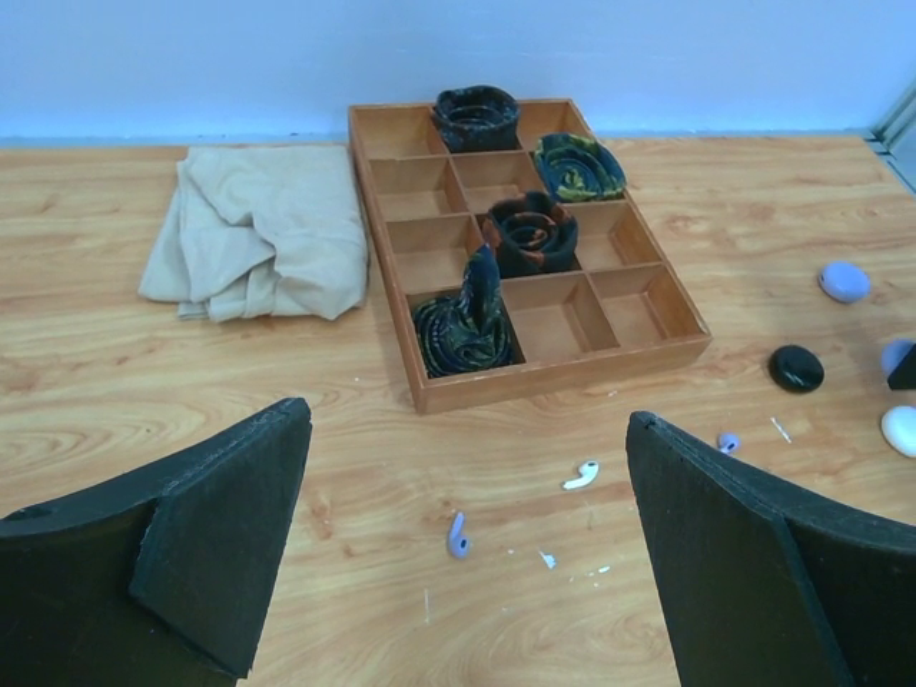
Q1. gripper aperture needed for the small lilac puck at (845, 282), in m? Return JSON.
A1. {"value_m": 0.051}

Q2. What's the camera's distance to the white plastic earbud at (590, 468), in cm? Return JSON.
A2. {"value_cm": 44.3}

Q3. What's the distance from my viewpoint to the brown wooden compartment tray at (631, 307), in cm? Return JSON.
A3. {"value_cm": 54.8}

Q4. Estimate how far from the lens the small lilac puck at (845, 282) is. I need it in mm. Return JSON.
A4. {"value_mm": 591}

